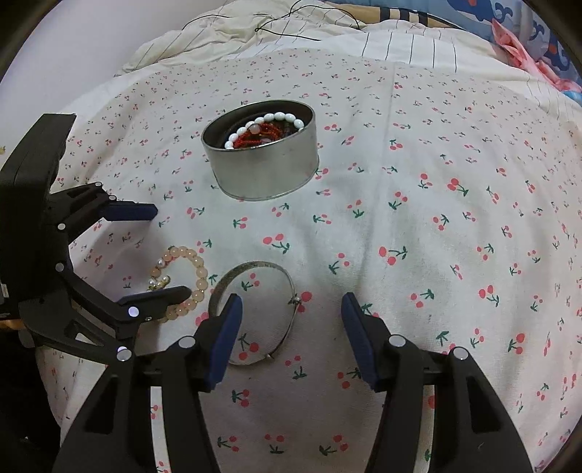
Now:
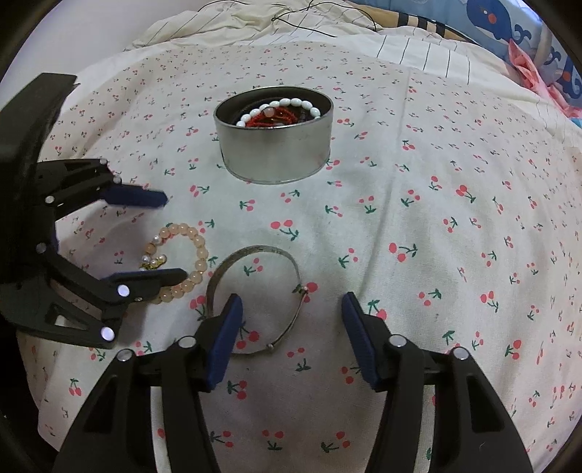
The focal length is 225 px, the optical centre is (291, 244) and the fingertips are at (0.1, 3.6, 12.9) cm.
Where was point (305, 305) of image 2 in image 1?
[300, 314]
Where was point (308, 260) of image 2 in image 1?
[300, 271]
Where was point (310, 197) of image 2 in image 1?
[299, 209]
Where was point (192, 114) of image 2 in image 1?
[185, 137]
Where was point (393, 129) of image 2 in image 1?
[380, 130]
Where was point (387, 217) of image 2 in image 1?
[376, 221]
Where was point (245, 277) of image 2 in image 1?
[243, 292]
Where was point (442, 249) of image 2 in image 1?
[433, 249]
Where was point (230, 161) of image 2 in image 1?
[223, 180]
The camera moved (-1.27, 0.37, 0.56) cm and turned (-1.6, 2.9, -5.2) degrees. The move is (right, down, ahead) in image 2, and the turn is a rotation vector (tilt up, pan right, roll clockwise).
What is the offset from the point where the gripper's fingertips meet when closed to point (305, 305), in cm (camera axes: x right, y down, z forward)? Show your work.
Match in image 1: (300, 314)
Lens distortion: small
Corrected for the turn = (300, 314) rotated by (1.6, -2.9, 5.2) degrees = (283, 307)
Disparity in x = 283 - 305 = -22 px
Pixels from centre = 283 - 291 = -8 px
Depth = (focal length · move right - pixels from centre · move ahead) / disparity = (225 · (-1.27) - (-8) · 0.56) / (-22) = (-285.75 - (-4.48)) / (-22) = -281.27 / (-22) = 12.8 cm
Right of the camera = (x - centre x) · depth / focal length = (305 - 291) · 12.8 / 225 = 0.8 cm
Down from the camera = (y - centre y) · depth / focal length = (305 - 244) · 12.8 / 225 = 3.5 cm
From the fingertips = (right, down, depth) - fingertips = (0.8, 3.5, 12.8) - (0.1, 3.6, 12.9) = (0.7, -0.1, -0.1) cm
Between the fingers? yes
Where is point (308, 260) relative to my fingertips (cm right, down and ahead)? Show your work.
Match in image 1: (300, 271)
Lens distortion: small
Corrected for the turn = (300, 271) rotated by (1.6, -2.9, 5.2) degrees = (286, 265)
Disparity in x = 286 - 308 = -22 px
Pixels from centre = 286 - 291 = -5 px
Depth = (focal length · move right - pixels from centre · move ahead) / disparity = (225 · (-1.27) - (-5) · 0.56) / (-22) = (-285.75 - (-2.8)) / (-22) = -282.95 / (-22) = 12.9 cm
Right of the camera = (x - centre x) · depth / focal length = (308 - 291) · 12.9 / 225 = 1.0 cm
Down from the camera = (y - centre y) · depth / focal length = (260 - 244) · 12.9 / 225 = 0.9 cm
From the fingertips = (right, down, depth) - fingertips = (1.0, 0.9, 12.9) - (0.1, 3.6, 12.9) = (0.9, -2.7, 0.0) cm
Between the fingers? no
